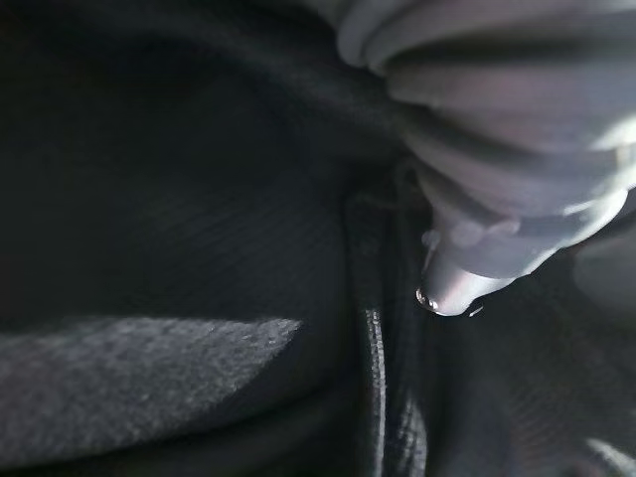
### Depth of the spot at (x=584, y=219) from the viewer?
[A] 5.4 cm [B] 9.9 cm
A

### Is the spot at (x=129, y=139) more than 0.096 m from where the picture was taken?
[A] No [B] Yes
A

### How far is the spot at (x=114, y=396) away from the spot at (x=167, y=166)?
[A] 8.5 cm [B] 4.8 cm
B

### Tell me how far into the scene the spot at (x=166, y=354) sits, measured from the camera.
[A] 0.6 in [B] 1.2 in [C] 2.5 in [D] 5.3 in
C

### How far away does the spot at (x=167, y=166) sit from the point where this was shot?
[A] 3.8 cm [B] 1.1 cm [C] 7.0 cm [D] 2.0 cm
C

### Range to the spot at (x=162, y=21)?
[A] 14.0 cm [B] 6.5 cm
B

